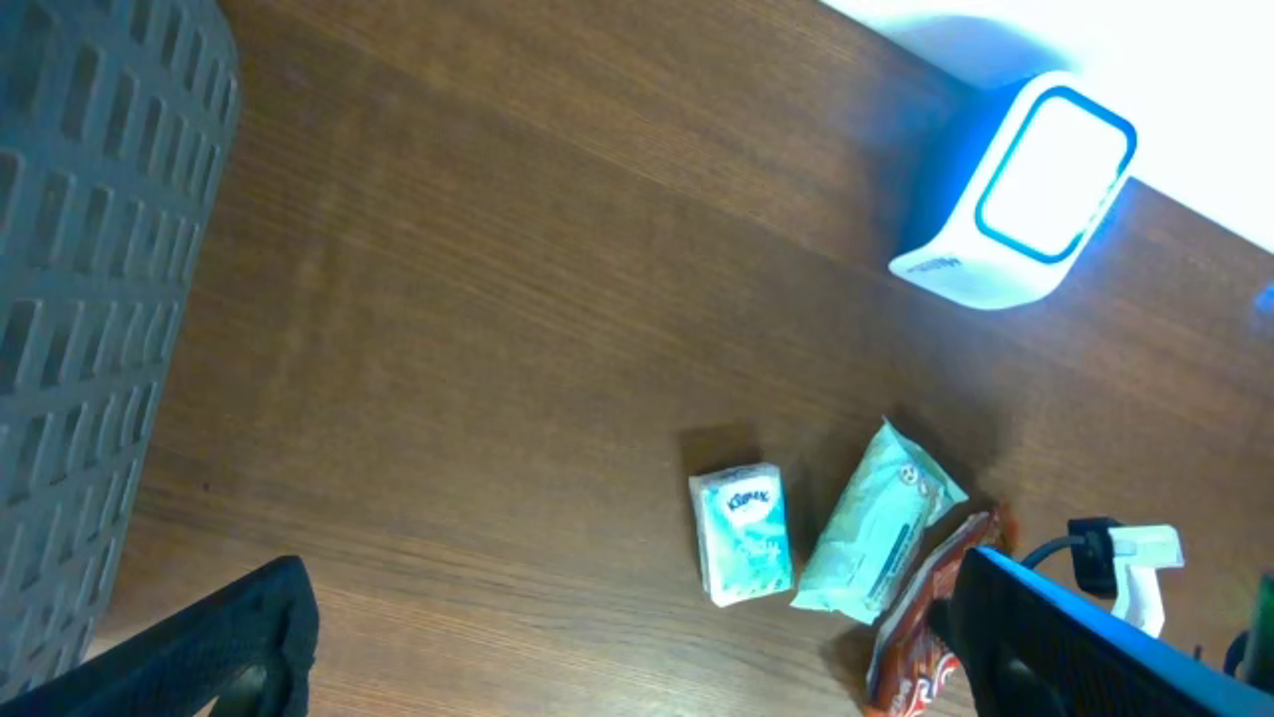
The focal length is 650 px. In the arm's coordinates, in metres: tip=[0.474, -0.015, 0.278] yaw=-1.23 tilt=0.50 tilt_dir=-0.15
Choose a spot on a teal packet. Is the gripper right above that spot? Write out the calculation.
Teal packet: at (900, 494)
Spot straight below the gripper: (513, 407)
Gap right in the image ≈ 0.234 m
Gap up in the image ≈ -0.054 m
Image right, in the arm's axes = (cos(yaw), sin(yaw)) = (cos(-1.23), sin(-1.23)) = (0.334, -0.942)
Image up, in the arm's axes = (-sin(yaw), cos(yaw)) = (0.942, 0.334)
Move = gap right × image right + gap up × image up = 0.234 × (0.334, -0.942) + (-0.054) × (0.942, 0.334) = (0.027, -0.238) m
Target = tip + move = (0.474, -0.015) + (0.027, -0.238) = (0.501, -0.253) m
Length of the move = √(0.027² + (-0.238)²) = 0.240 m
Lined up (within 0.02 m)? 0.240 ≥ 0.02, so no
